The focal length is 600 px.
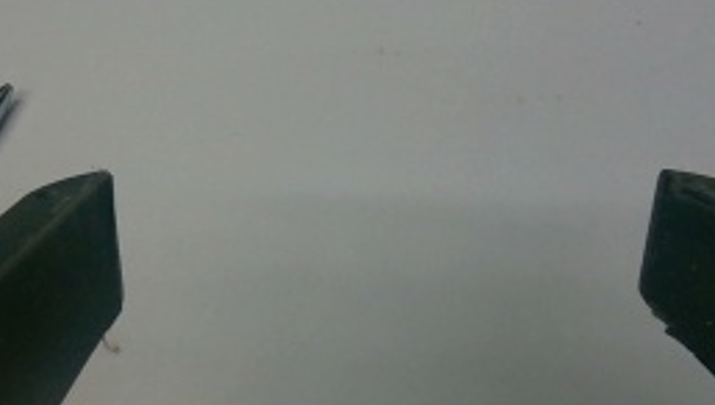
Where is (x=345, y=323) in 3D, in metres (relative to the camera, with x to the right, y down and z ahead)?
(-0.004, 0.032, 0.164)

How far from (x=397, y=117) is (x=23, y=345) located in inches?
5.71

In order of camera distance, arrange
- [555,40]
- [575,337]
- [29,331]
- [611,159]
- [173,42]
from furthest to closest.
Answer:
[173,42] > [555,40] > [611,159] > [575,337] > [29,331]

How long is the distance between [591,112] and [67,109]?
7.41 inches

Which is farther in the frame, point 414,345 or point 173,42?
point 173,42

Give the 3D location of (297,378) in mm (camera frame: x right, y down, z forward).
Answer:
(-16, 45, 159)

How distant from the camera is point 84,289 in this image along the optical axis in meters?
0.08

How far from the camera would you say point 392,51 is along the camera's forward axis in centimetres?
21.2

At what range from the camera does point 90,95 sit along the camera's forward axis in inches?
8.97

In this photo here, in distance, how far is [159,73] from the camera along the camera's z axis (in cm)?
22.7

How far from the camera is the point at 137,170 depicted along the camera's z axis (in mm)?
204

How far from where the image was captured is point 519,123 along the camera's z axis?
7.40 inches

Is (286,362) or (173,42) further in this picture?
(173,42)

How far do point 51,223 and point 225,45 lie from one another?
0.17 metres

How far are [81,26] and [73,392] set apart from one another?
0.528 feet

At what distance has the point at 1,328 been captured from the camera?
64 mm

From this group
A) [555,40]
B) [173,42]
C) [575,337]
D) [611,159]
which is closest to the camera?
[575,337]

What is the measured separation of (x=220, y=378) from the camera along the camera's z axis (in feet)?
0.53

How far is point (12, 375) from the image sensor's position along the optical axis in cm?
6.6

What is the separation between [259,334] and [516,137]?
96 mm

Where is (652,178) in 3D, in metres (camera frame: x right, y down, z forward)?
(0.082, -0.007, 0.171)

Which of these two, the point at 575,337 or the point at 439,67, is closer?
the point at 575,337
